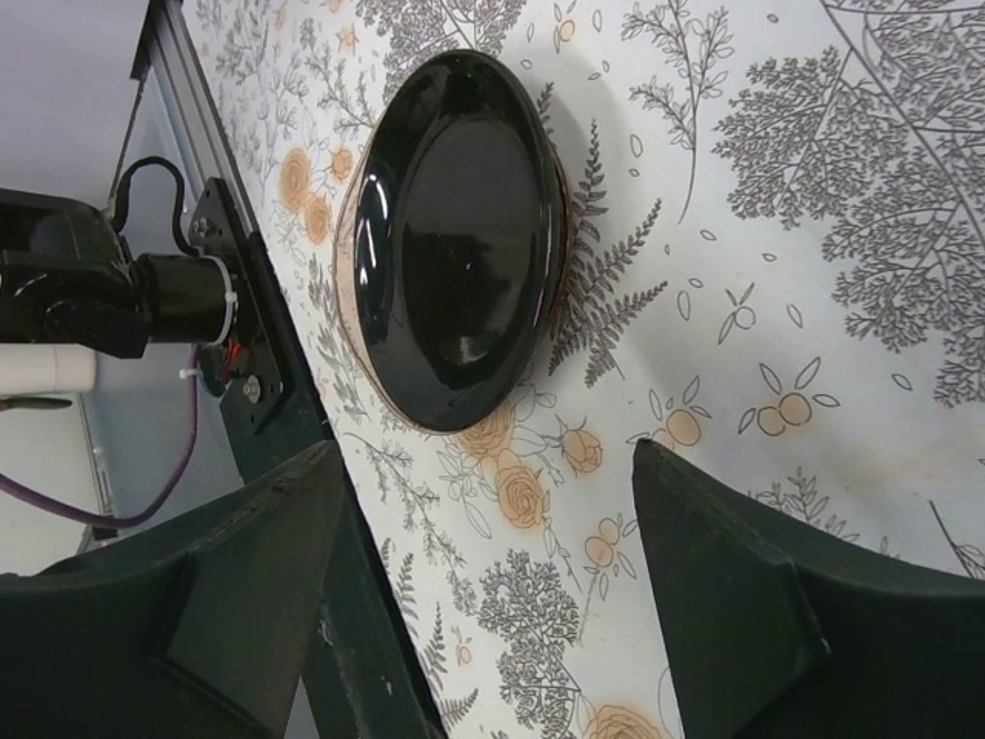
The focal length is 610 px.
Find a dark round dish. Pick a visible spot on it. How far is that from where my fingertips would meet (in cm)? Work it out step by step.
Where the fingertips would meet: at (487, 454), depth ~ 14.9 cm
Dark round dish: at (453, 222), depth ~ 25.2 cm
Forward = object depth - fingertip depth = 25.2 - 14.9 = 10.3 cm
Right of the fingertips ~ -1.5 cm
Down from the fingertips ~ -8.3 cm
Total distance = sqrt(forward**2 + right**2 + down**2) = sqrt(10.3**2 + (-1.5)**2 + (-8.3)**2) = 13.3 cm
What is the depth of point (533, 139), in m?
0.196
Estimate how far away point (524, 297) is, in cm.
21.6
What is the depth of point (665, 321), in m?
0.207
